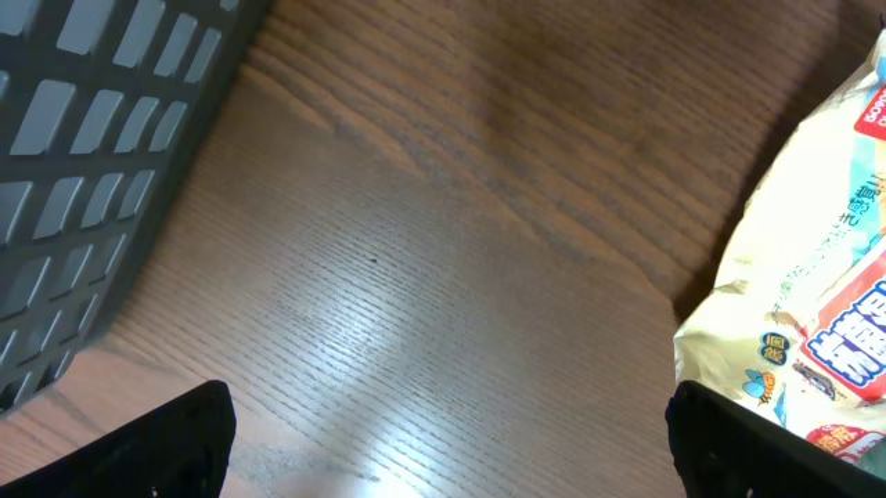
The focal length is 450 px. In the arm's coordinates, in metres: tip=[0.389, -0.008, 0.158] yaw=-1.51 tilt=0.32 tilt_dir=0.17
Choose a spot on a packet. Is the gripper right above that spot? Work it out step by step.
Packet: pixel (780, 343)
Where the gripper would land: (455, 268)
Error right in the image ≈ 0.161 m
Error up in the image ≈ -0.028 m
Image right, in the arm's axes = (cos(yaw), sin(yaw)) = (cos(-1.51), sin(-1.51)) = (0.061, -0.998)
Image up, in the arm's axes = (-sin(yaw), cos(yaw)) = (0.998, 0.061)
Move = error right × image right + error up × image up = 0.161 × (0.061, -0.998) + (-0.028) × (0.998, 0.061) = (-0.018, -0.162) m
Goal = tip + move = (0.389, -0.008) + (-0.018, -0.162) = (0.371, -0.170) m
Distance to move = √((-0.018)² + (-0.162)²) = 0.163 m
Lined up (within 0.02 m)? 0.163 ≥ 0.02, so no
